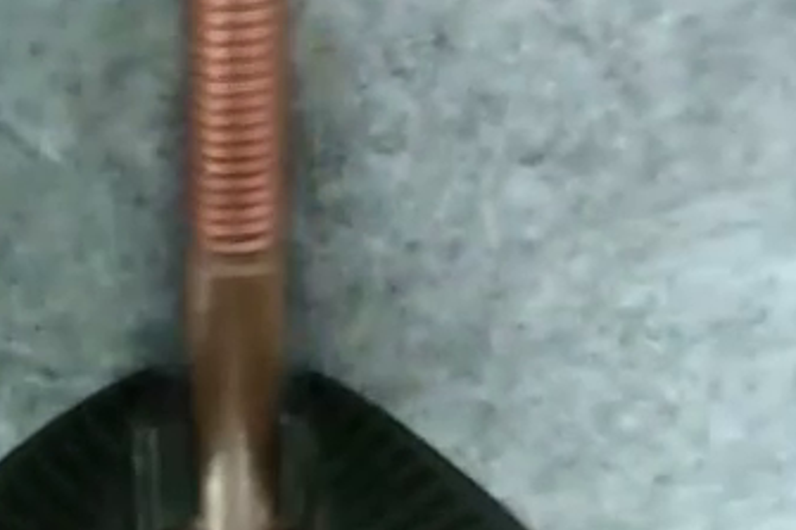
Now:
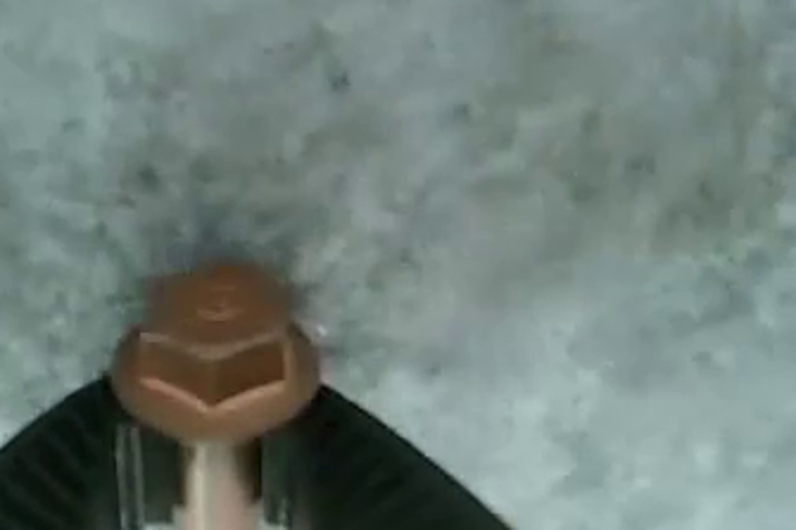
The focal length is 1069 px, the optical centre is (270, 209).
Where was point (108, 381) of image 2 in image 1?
on the gripper
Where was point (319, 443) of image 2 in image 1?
on the gripper
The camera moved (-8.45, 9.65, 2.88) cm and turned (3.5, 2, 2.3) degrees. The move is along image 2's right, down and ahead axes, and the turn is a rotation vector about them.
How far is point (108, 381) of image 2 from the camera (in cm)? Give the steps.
Same point in image 1: it moves with the camera, so can't triangulate
Depth: about 11.7 cm
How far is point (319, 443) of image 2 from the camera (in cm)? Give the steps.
Same point in image 1: it moves with the camera, so can't triangulate
Depth: about 11.0 cm
